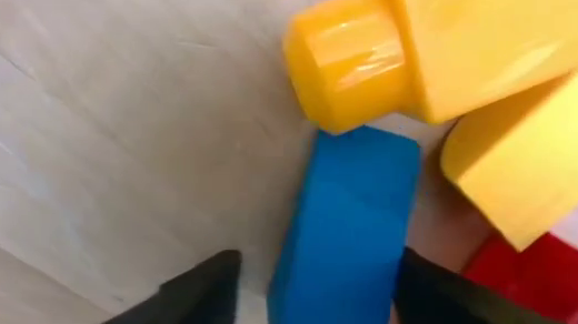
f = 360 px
What's the z-distance of the yellow block located at (450, 52) from the camera? Reply in plain English.

Depth: 0.061 metres.

What vertical jog, in the tool frame, puts the fingertips in line with the yellow block located at (450, 52)? Reply in plain English.

Shift 0.057 metres up to line up.

If the gripper were to line up with the yellow block located at (450, 52), would it shift left or right? Reply in plain English.

It's right for the yellow block located at (450, 52).

